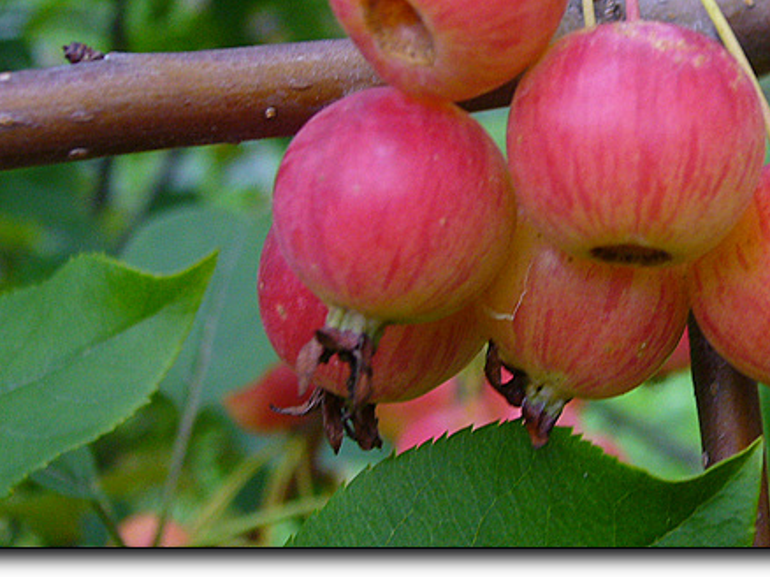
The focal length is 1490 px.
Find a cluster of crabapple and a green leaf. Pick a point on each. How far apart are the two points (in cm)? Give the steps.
Cluster of crabapple: pixel (565, 189), depth ~ 15.2 cm
Green leaf: pixel (533, 500), depth ~ 17.5 cm
Offset across the image ~ 3.6 cm
Depth offset = 17.5 - 15.2 = 2.3 cm
Straight-line distance = sqrt(offset across the image**2 + depth offset**2) = sqrt(3.6**2 + 2.3**2) = 4.3 cm
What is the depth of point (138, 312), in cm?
19.1
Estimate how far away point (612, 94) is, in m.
0.152
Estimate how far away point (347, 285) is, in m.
0.154
